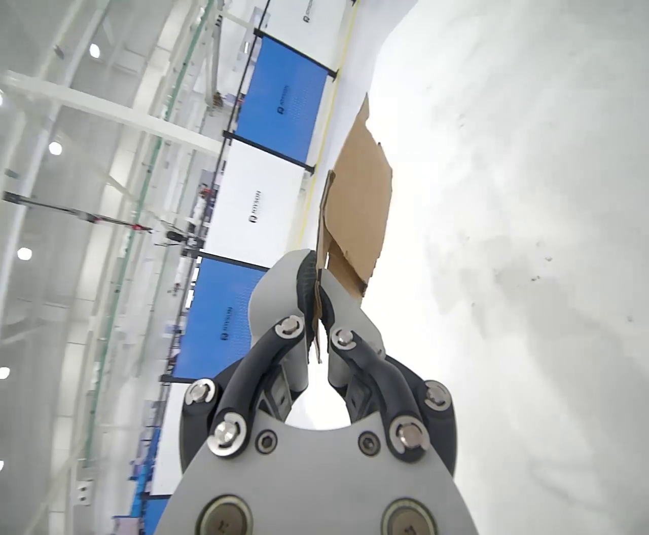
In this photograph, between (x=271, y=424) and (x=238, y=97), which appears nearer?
(x=271, y=424)

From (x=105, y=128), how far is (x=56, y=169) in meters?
0.95

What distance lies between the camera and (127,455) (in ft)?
13.26

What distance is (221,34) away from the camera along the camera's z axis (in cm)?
418.1

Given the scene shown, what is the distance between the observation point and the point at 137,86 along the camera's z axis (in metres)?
3.68

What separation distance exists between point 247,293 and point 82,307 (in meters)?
3.28

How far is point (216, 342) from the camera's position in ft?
8.87

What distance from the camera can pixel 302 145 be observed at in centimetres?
315.6

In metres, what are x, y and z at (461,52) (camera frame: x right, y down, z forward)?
(0.236, -0.359, 0.364)

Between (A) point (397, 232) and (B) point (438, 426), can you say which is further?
(A) point (397, 232)

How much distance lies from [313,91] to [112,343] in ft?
16.48

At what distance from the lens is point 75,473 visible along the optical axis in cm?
373.5

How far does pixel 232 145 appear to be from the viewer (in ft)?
9.34

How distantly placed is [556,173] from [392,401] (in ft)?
0.98

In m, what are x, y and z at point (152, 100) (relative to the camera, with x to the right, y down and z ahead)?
(-2.738, -2.922, 3.850)

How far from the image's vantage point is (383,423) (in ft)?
0.21

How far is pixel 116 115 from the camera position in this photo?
101.93 inches

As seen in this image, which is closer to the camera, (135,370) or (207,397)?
(207,397)

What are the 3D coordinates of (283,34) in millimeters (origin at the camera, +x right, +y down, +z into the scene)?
(-425, -3146, 3006)

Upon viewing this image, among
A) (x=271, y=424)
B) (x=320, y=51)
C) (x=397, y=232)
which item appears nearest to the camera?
(x=271, y=424)

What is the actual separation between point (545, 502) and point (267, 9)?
4.66m

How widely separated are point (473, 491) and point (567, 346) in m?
0.17

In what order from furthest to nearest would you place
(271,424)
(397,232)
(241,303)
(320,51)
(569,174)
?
1. (320,51)
2. (241,303)
3. (397,232)
4. (569,174)
5. (271,424)
